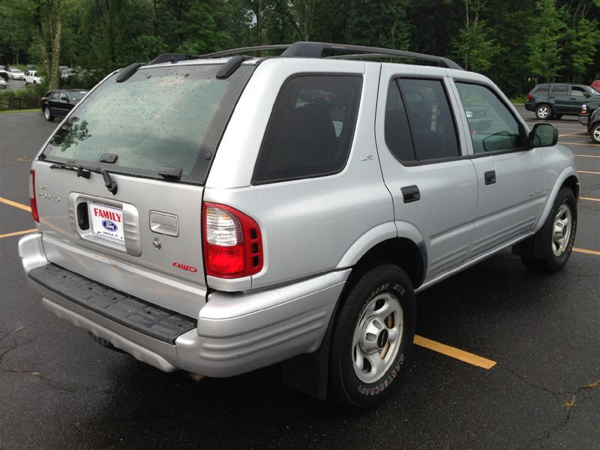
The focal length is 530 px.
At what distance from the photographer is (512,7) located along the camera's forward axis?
158ft

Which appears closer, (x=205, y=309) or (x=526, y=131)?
(x=205, y=309)

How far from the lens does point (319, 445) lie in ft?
8.56

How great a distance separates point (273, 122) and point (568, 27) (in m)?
52.8

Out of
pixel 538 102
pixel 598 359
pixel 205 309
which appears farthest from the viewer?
pixel 538 102

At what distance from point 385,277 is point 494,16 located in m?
52.2

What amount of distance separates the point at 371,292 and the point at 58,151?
1.93m

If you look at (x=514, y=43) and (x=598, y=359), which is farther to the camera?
(x=514, y=43)

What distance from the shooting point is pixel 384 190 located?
278 centimetres

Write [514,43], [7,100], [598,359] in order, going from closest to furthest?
[598,359] < [7,100] < [514,43]

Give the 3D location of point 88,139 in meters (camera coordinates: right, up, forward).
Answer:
(-1.16, 0.47, 2.91)

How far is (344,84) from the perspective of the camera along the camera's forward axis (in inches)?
108

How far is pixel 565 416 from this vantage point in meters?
2.82

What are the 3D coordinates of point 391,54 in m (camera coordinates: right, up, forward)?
(0.56, 1.05, 3.25)

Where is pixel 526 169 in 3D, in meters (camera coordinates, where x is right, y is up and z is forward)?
(1.77, 0.43, 4.12)

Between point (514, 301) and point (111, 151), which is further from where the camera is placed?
point (514, 301)

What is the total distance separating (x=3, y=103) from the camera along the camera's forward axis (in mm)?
35938

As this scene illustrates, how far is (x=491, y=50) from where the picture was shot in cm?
4394

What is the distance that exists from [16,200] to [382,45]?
154 feet

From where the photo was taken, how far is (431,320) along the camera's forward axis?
4.03 meters

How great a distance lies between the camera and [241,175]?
7.27 ft

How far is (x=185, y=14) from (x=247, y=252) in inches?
1527

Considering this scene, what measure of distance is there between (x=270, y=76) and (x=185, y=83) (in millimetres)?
508
